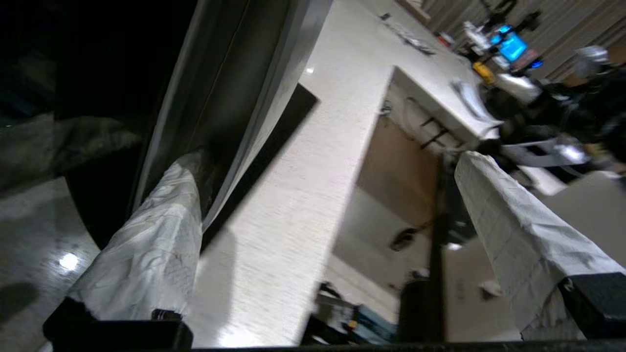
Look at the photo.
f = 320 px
Which has more distance from the camera: the spot at column 79, row 208 or the spot at column 579, row 131? -> The more distant is the spot at column 579, row 131.
Is the spot at column 592, row 186 more distant from the camera than 19 centimeters? (Y/N) -> Y
Please report how much more distance separates the camera from the spot at column 495, row 52 than from the spot at column 40, row 194. -> Approximately 182.5 centimeters.
In the actual world, the spot at column 532, row 96 is how far from the spot at column 40, row 194? -> They're about 65.2 centimeters apart.
I need to know if the spot at column 532, row 96 is closer than 20 centimeters to the camera. (Y/N) -> N
How far back from the lens is the spot at column 454, row 208? -> The spot at column 454, row 208 sits about 54.0 centimeters away.
What is the true 3D distance from the spot at column 495, row 52 to the spot at column 454, row 208? -> It comes to 196.6 centimeters.
